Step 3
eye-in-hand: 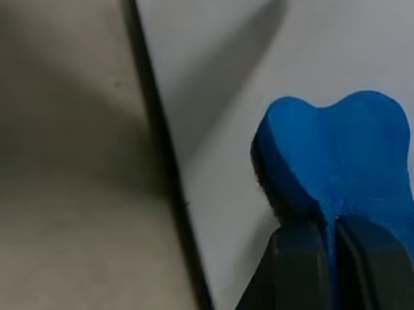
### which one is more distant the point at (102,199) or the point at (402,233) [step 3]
The point at (102,199).

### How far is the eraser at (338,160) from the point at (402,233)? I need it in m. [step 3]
0.021m.

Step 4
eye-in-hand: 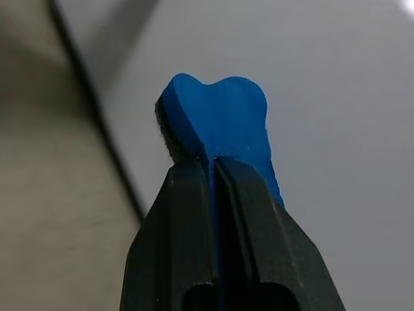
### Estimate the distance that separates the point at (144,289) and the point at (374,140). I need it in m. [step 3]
0.074m.

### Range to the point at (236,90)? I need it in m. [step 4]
0.126m.

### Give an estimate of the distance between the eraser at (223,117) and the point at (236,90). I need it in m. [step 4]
0.016m.

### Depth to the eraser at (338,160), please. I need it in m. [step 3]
0.110m.

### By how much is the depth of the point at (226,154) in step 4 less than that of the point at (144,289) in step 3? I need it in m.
0.042m.

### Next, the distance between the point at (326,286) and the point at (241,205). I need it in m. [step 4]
0.019m.

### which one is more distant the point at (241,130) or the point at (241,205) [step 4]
The point at (241,130).

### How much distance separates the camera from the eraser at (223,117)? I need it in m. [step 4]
0.114m.

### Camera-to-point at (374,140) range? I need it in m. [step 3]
0.114m.

